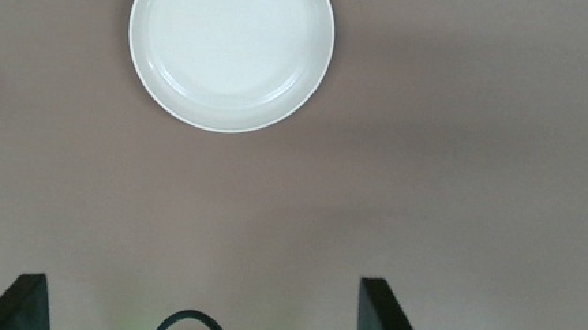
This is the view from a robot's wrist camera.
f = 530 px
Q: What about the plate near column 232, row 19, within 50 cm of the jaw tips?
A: yes
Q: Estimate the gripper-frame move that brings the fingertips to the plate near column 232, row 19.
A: right: 0.4 cm, up: 9.4 cm, forward: 37.3 cm
